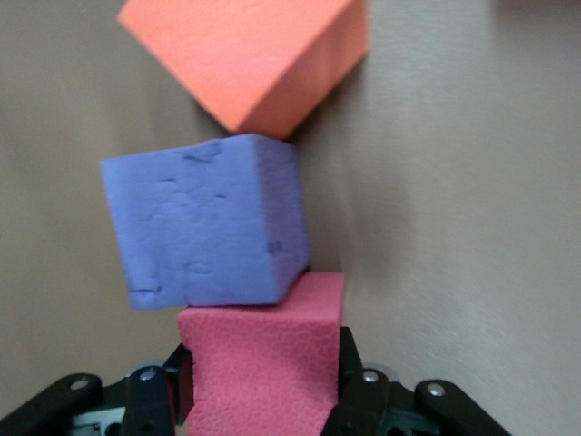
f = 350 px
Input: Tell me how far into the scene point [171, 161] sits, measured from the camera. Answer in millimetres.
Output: Roughly 124 mm.
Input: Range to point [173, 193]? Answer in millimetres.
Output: Roughly 125 mm.
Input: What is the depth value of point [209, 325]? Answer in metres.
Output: Roughly 0.128 m.
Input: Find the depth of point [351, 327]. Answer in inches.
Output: Roughly 7.1 in.
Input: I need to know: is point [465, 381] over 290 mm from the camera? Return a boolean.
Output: False
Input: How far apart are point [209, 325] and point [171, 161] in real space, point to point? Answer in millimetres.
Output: Roughly 61 mm.
